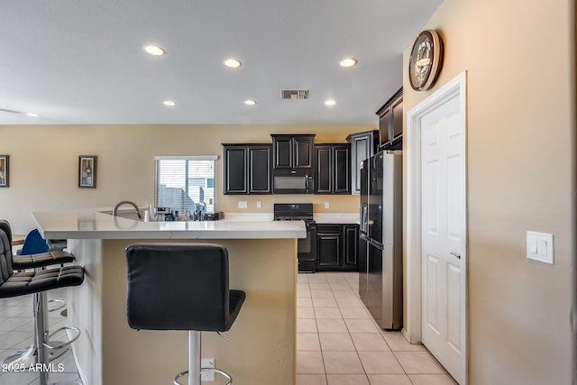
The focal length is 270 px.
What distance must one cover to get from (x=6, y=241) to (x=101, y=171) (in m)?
3.96

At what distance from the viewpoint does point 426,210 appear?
2.31 metres

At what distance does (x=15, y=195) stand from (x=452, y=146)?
7053 mm

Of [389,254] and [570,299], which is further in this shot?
[389,254]

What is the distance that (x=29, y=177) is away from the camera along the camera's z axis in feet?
16.9

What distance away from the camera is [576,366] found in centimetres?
102

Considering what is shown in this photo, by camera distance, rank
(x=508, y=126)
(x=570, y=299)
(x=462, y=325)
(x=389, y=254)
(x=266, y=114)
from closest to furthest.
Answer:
(x=570, y=299) → (x=508, y=126) → (x=462, y=325) → (x=389, y=254) → (x=266, y=114)

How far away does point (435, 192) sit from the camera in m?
2.20

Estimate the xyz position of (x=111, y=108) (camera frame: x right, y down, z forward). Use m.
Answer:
(-2.73, -1.29, 4.21)

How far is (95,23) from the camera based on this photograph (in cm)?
210

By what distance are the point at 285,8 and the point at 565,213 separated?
196 cm

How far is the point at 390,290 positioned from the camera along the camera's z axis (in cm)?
260

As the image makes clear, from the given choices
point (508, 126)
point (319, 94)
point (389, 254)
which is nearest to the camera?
point (508, 126)

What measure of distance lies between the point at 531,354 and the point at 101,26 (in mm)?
3364

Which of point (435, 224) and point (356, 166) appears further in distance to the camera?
point (356, 166)

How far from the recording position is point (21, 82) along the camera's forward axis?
3.19 metres

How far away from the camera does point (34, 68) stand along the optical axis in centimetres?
283

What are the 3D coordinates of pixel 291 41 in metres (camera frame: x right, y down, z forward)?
(0.03, -1.29, 2.33)

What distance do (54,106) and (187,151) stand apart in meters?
1.98

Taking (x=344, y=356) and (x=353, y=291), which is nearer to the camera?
(x=344, y=356)

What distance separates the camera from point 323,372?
204 cm

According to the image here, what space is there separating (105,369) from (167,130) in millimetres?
4387

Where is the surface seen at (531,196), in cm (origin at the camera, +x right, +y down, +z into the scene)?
(106, 2, 119)
